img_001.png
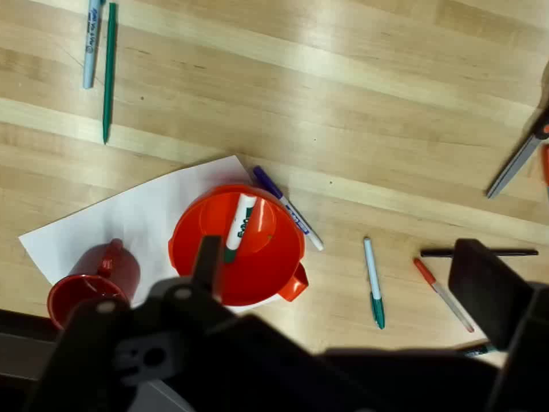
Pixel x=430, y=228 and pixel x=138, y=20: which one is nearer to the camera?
Pixel x=138, y=20.
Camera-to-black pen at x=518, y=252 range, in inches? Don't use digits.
Twenty-two inches.
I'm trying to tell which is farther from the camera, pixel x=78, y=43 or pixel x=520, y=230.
Pixel x=520, y=230.
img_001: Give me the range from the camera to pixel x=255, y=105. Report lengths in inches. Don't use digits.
Eighteen inches.
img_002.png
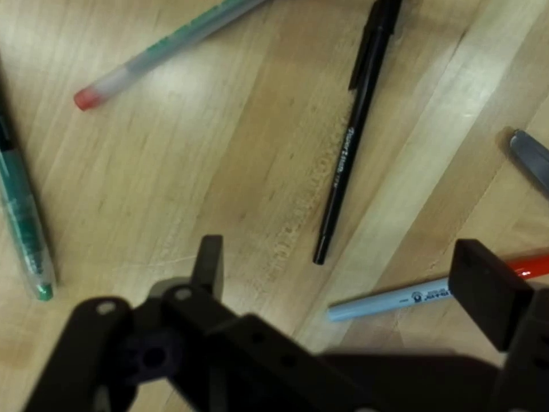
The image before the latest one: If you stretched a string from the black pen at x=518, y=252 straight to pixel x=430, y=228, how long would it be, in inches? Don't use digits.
Five inches.
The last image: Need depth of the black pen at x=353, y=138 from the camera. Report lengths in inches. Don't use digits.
Eight inches.
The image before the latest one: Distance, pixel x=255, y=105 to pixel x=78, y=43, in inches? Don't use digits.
Eight inches.
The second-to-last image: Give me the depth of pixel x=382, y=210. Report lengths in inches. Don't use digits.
Twenty-one inches.
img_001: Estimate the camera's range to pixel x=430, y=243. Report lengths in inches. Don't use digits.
Twenty-one inches.
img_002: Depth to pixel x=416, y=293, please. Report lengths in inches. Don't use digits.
Nine inches.
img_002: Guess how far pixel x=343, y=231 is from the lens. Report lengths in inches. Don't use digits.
Nine inches.
